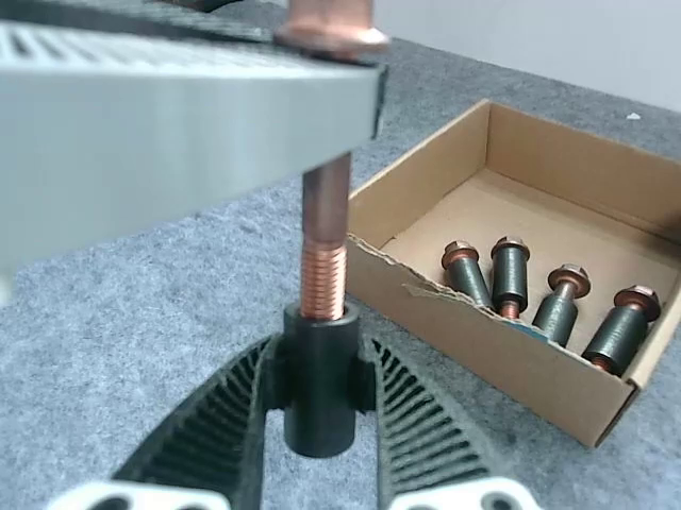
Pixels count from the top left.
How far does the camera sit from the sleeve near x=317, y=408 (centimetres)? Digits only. 11.5
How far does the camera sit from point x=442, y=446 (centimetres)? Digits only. 8.5
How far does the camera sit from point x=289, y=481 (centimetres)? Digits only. 19.6
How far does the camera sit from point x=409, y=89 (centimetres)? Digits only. 45.2
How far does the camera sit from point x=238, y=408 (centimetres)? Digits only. 9.5
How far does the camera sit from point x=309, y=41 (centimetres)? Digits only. 9.3
